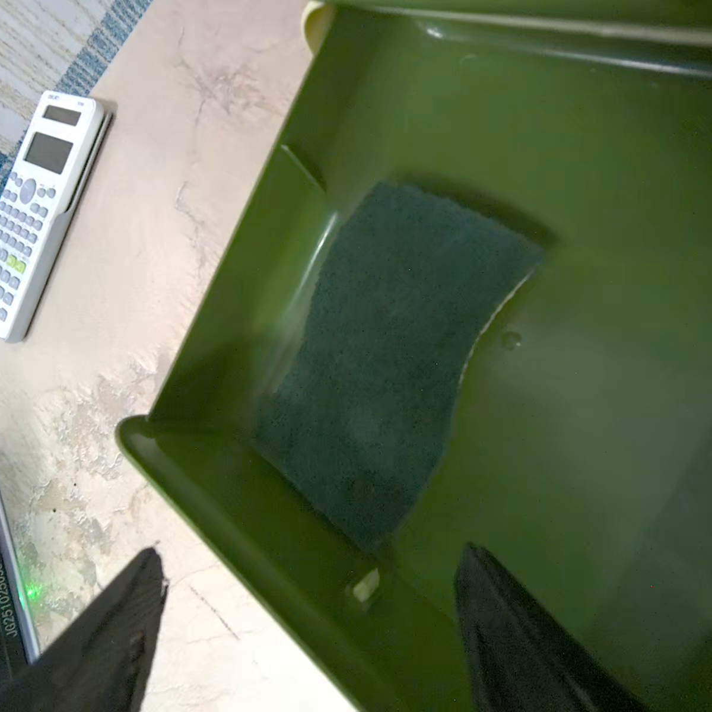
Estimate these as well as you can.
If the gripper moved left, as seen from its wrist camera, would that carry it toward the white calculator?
Yes.
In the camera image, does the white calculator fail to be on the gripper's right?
Yes.
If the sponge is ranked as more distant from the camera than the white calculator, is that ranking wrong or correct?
Wrong.
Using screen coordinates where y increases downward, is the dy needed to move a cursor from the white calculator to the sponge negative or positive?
Positive.
